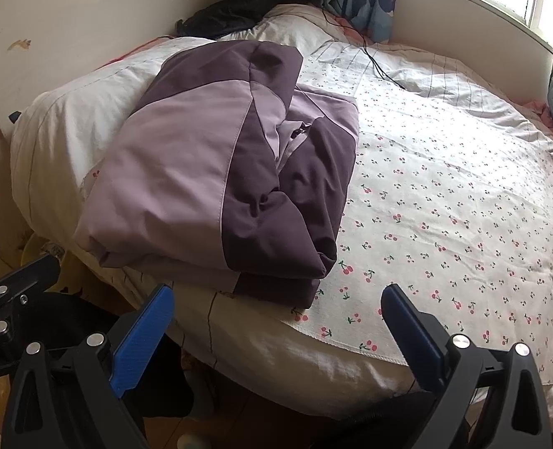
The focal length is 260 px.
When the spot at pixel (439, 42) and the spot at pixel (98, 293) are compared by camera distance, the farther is the spot at pixel (439, 42).
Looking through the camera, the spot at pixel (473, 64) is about 73cm away.
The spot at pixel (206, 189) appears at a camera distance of 21cm.
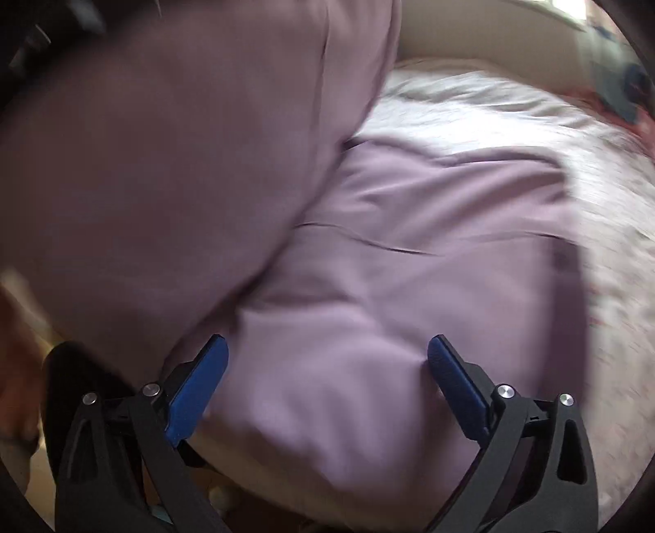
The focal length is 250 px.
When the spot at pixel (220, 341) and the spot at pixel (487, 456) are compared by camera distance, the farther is the spot at pixel (220, 341).
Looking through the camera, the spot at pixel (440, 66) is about 58cm away.
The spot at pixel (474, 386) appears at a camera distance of 7cm.
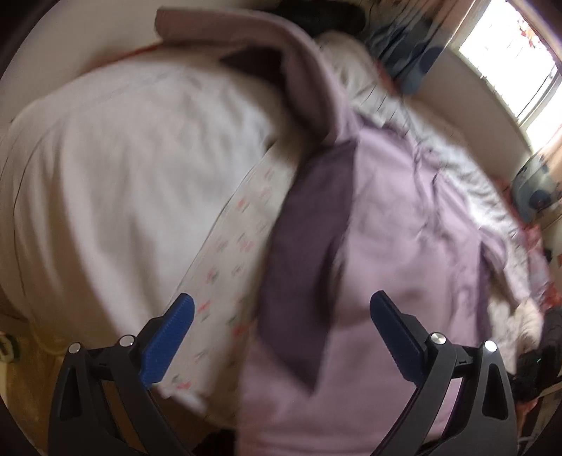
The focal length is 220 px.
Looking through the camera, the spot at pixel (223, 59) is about 22cm away.
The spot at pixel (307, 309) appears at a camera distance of 18cm.
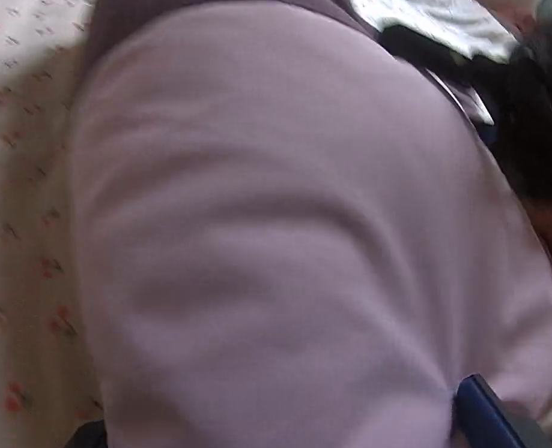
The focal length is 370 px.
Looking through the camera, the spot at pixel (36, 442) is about 13cm away.
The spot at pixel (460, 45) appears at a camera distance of 67cm.
